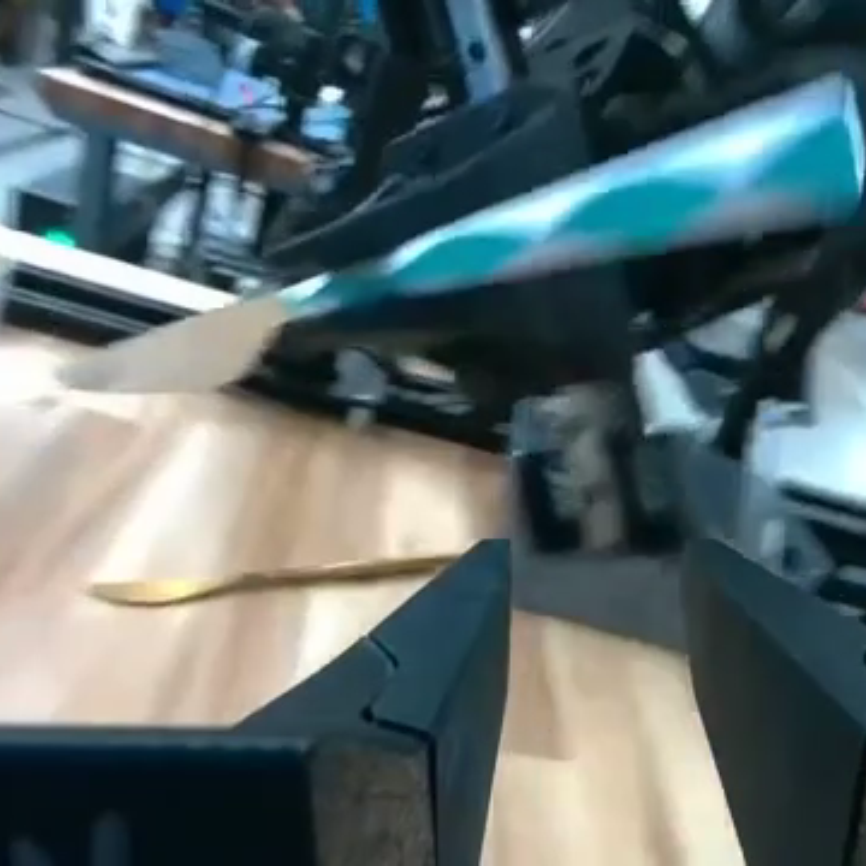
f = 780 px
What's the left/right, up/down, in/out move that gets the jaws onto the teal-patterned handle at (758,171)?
Right 0.040 metres, up 0.052 metres, forward 0.092 metres.
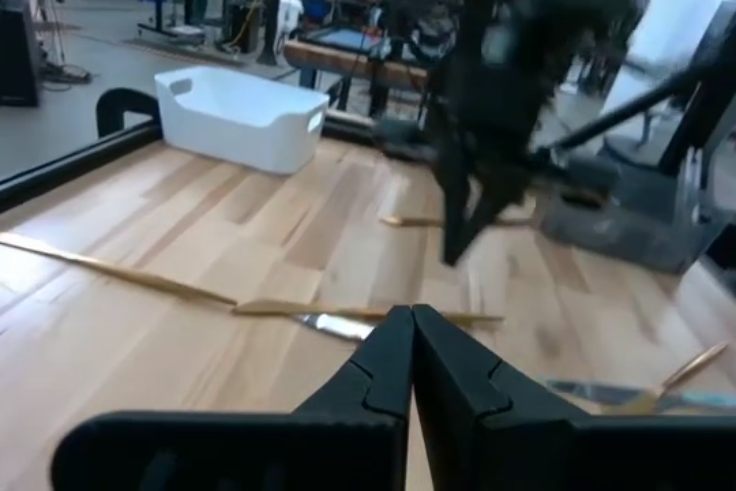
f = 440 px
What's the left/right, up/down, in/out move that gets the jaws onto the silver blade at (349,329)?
Left 0.030 metres, down 0.114 metres, forward 0.196 metres.
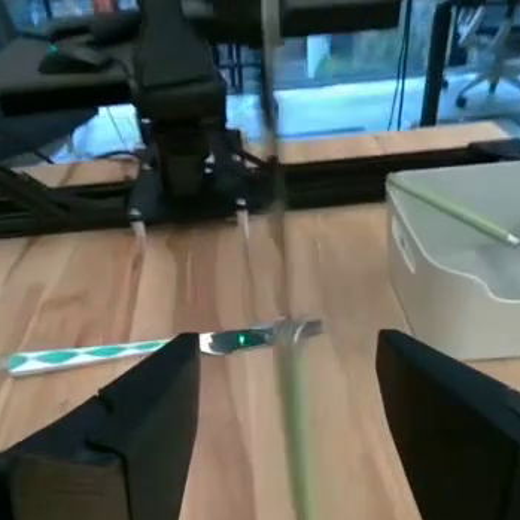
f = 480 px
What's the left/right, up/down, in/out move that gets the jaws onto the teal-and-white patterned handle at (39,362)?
Left 0.164 metres, down 0.135 metres, forward 0.213 metres.
